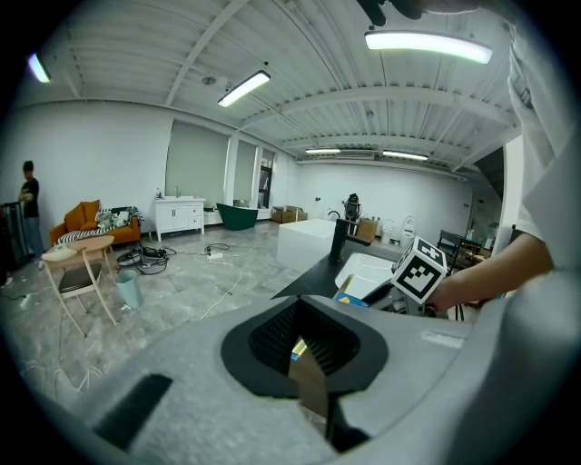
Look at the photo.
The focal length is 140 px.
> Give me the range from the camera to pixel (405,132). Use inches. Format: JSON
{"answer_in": 86.0}
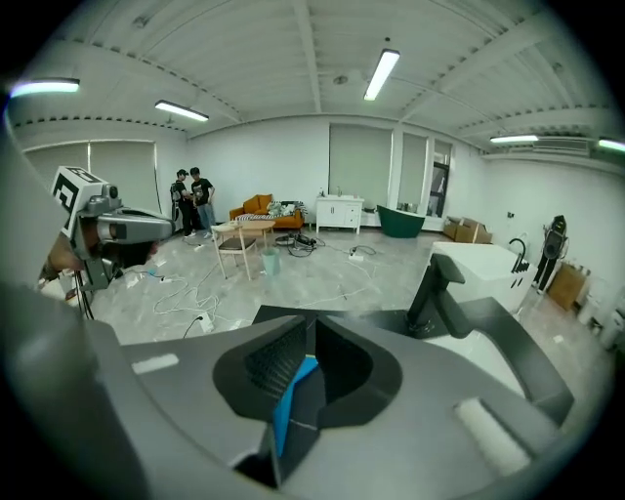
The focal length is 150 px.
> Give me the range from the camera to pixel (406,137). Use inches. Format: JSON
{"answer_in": 110.1}
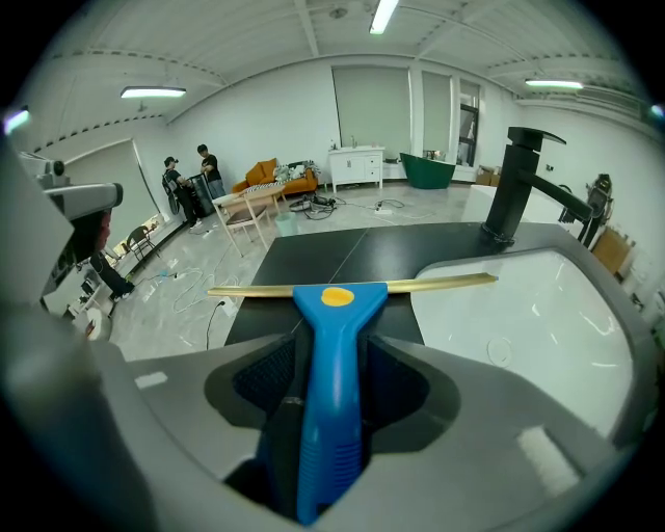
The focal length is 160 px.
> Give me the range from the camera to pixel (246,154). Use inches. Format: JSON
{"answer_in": 111.2}
